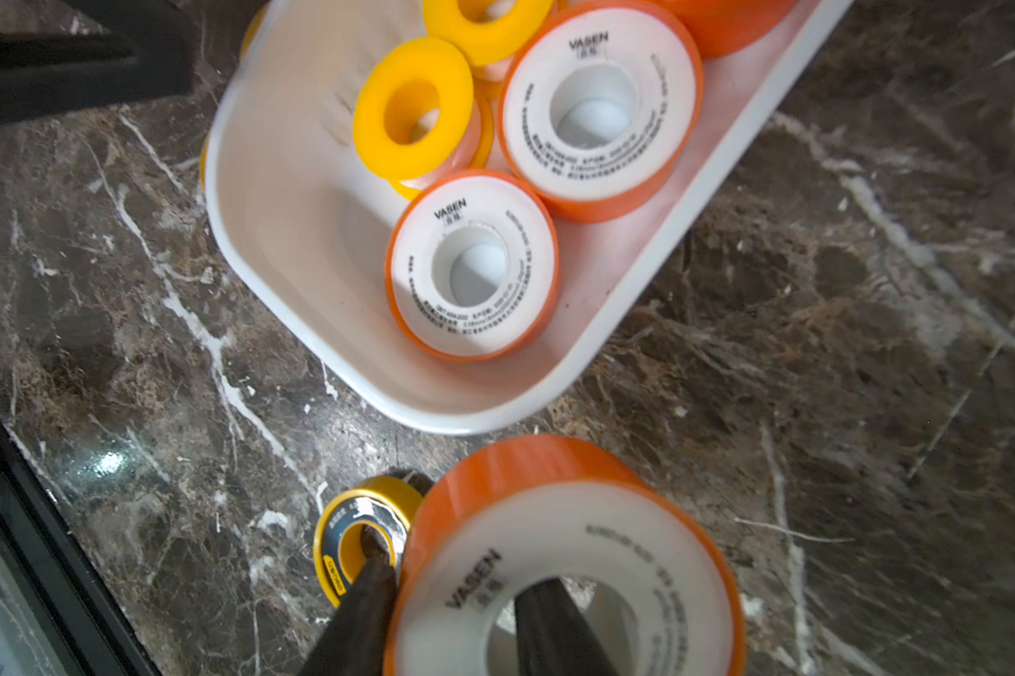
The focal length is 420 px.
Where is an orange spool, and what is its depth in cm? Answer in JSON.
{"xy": [558, 491], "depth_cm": 7.7}
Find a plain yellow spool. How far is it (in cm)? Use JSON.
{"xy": [475, 39], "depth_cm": 16.9}
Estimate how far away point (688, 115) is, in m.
0.14
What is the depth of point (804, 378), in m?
0.15
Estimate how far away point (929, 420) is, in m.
0.14
